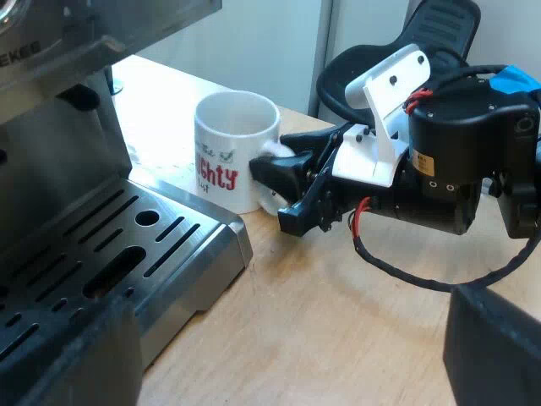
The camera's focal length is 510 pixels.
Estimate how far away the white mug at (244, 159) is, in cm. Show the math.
Physical span ≈ 11.9 cm
Opposite edges: (244, 91), (244, 212)
Apparent span = 212 - 91 = 121 px
Distance from the camera = focal length × physical span / apparent span = 510 × 11.9 / 121 = 50.2 cm
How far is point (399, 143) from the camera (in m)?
0.37
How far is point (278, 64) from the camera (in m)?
1.39
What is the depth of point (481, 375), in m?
0.10
